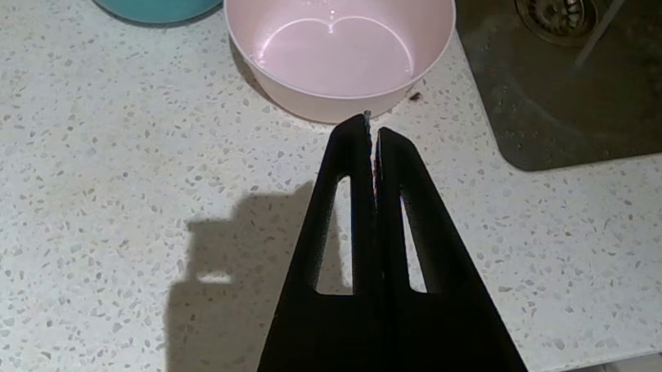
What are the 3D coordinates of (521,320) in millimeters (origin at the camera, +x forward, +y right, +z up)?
(262, 92, -65)

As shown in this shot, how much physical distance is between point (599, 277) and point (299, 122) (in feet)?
0.57

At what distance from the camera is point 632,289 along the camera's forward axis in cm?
27.3

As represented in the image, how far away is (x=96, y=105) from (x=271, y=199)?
0.360 ft

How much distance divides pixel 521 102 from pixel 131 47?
23.3 cm

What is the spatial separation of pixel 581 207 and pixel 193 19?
0.24 metres

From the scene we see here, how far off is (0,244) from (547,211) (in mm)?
278

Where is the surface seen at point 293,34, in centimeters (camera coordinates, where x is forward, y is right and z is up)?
(31.5, -2.2, 9.1)

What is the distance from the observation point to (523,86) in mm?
325

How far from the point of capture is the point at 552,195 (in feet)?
0.94

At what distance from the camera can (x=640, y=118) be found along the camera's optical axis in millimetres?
323

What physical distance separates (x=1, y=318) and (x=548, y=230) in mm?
271

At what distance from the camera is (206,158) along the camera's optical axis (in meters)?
0.28

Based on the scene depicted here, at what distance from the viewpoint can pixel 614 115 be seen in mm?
322

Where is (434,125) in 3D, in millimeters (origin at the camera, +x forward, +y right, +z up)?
(297, 58, 34)

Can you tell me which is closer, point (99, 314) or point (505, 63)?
point (99, 314)

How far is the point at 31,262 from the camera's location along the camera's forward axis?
255 millimetres

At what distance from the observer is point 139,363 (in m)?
0.24

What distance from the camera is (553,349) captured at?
0.26 meters
